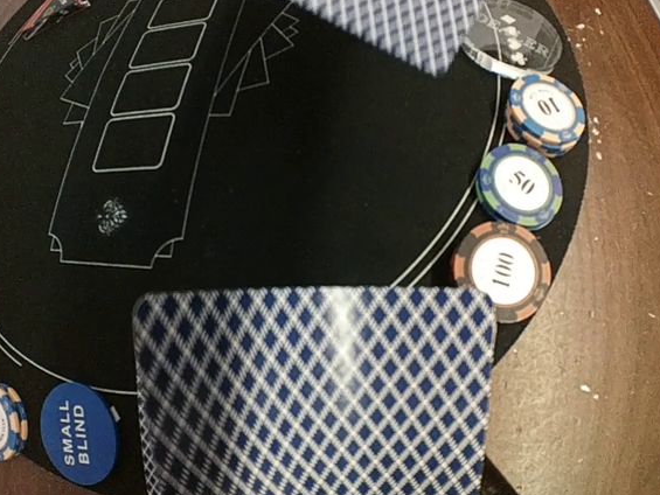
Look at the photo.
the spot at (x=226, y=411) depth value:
5.5cm
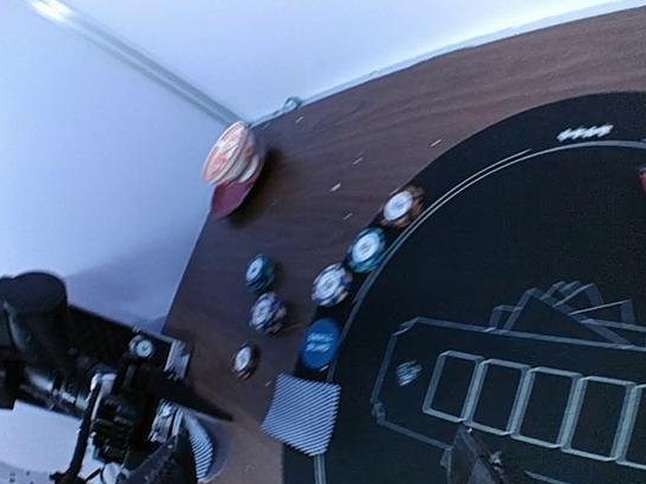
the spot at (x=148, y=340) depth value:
64.8cm
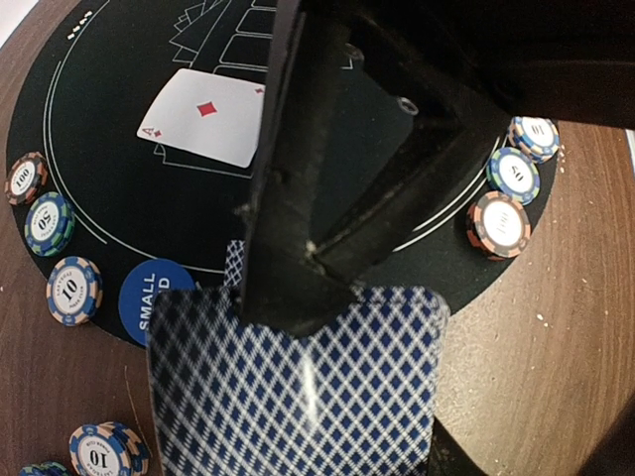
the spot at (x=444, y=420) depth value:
16.1cm
